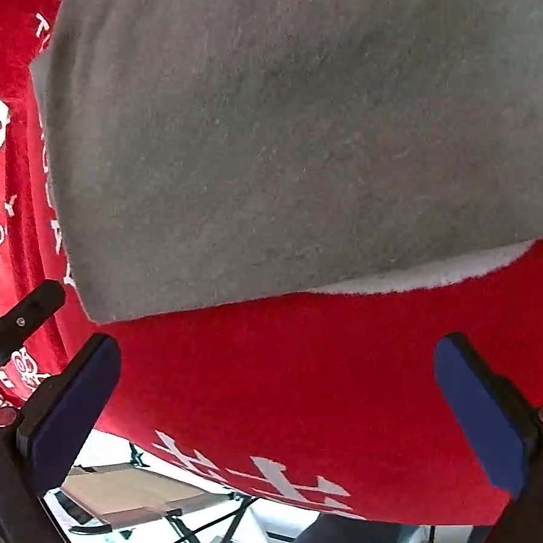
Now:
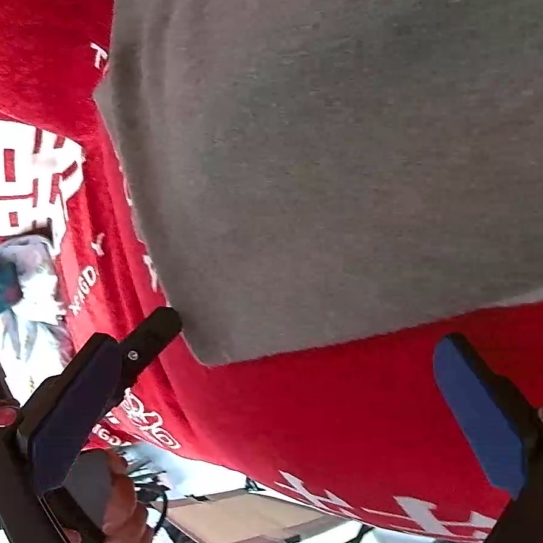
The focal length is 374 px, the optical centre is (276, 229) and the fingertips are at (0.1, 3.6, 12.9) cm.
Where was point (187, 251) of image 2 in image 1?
[91, 224]
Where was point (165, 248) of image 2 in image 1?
[71, 219]
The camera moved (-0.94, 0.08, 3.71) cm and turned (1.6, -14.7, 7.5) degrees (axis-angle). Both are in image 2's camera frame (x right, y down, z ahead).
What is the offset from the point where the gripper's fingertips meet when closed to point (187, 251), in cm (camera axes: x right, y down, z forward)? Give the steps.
In image 1: (91, 224)
Lens distortion: too large to triangulate
Depth ≈ 19.9 cm
Right of the camera = (x − centre x) × depth / focal length = (187 − 276) × 19.9 / 374 = -4.7 cm
Down from the camera = (y − centre y) × depth / focal length = (251 − 229) × 19.9 / 374 = 1.2 cm
From the fingertips = (right, down, depth) − fingertips = (-4.7, 1.2, 19.9) − (0.1, 3.6, 12.9) = (-4.8, -2.4, 7.0) cm
Between the fingers? no
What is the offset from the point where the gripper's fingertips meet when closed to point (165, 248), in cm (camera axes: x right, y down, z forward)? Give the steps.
In image 1: (71, 219)
Lens distortion: too large to triangulate
Depth ≈ 20.9 cm
Right of the camera ≈ -6.4 cm
Down from the camera ≈ 1.1 cm
From the fingertips = (right, down, depth) − fingertips = (-6.4, 1.1, 20.9) − (0.1, 3.6, 12.9) = (-6.5, -2.5, 8.0) cm
Between the fingers? no
